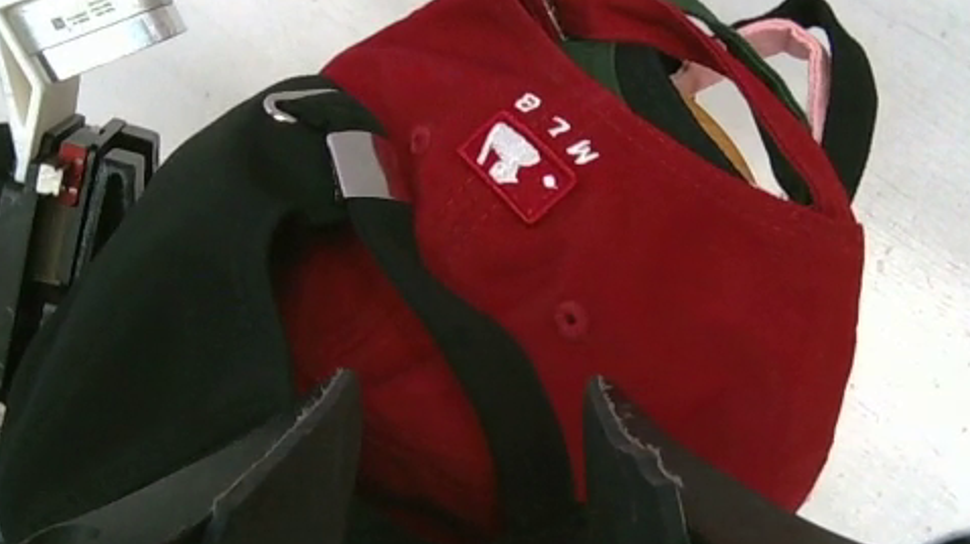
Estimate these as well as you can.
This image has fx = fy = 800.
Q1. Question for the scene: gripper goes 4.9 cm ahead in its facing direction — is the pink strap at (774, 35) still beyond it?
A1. Yes.

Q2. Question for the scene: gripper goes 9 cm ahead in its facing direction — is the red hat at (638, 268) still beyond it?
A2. No.

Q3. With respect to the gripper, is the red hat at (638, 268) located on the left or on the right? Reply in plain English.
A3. That's right.

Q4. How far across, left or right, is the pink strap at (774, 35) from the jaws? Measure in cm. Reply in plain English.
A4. Around 8.3 cm to the right.

